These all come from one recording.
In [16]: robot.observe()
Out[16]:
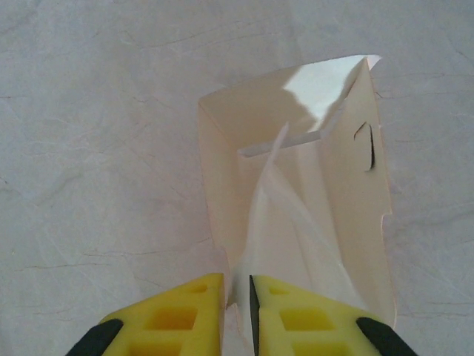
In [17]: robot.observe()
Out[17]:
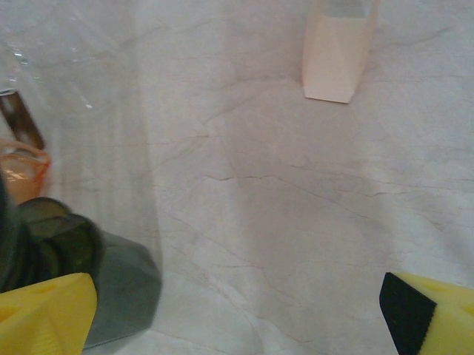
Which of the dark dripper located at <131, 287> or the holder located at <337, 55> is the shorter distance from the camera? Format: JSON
{"value": "dark dripper"}
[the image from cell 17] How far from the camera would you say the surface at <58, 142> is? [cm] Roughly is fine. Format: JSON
{"value_cm": 33}
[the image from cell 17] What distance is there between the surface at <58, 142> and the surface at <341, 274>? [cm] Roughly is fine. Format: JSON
{"value_cm": 32}
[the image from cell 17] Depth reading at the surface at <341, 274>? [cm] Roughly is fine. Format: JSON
{"value_cm": 24}
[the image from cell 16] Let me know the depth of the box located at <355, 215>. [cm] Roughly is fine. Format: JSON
{"value_cm": 16}
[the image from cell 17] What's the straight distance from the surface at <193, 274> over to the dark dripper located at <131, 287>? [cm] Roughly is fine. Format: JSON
{"value_cm": 6}
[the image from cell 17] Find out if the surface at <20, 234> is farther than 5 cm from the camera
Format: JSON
{"value": true}
